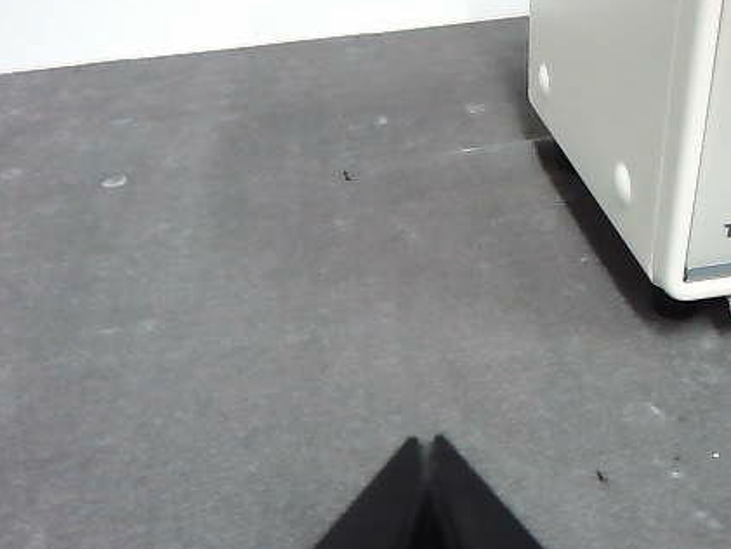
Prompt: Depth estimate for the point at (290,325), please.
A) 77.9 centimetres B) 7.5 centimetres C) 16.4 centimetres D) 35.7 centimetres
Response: D)

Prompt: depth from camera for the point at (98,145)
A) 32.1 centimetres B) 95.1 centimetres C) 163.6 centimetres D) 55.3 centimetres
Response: D)

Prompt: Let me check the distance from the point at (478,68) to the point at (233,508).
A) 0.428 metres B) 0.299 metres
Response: A)

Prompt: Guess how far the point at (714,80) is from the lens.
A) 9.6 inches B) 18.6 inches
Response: A)

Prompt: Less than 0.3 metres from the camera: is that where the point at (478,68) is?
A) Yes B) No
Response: B)

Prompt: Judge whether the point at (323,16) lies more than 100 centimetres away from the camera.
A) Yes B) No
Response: B)

